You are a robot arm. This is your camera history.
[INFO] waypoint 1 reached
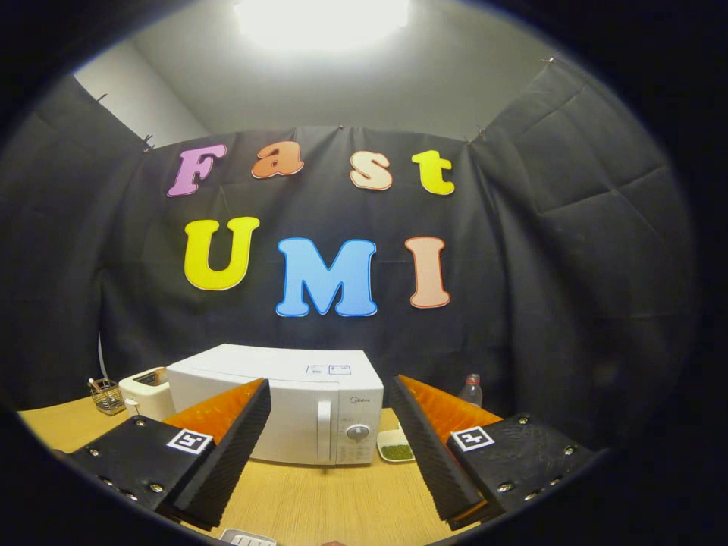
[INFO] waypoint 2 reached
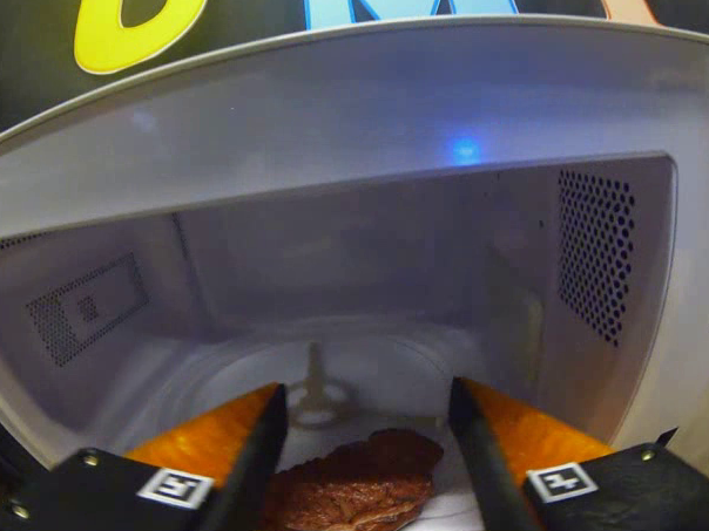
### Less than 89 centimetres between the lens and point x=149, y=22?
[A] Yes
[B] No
[A] Yes

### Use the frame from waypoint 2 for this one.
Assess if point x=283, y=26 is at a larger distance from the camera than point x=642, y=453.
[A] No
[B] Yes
[B] Yes

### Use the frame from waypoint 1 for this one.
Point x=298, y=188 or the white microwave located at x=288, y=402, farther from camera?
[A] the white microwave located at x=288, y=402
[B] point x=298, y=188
[B] point x=298, y=188

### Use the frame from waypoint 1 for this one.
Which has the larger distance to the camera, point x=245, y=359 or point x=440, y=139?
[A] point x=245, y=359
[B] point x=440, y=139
[B] point x=440, y=139

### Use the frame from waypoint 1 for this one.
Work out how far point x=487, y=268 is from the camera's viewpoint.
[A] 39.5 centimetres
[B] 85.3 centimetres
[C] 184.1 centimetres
[B] 85.3 centimetres

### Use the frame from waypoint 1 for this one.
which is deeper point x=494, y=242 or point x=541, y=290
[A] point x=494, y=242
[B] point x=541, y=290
[A] point x=494, y=242

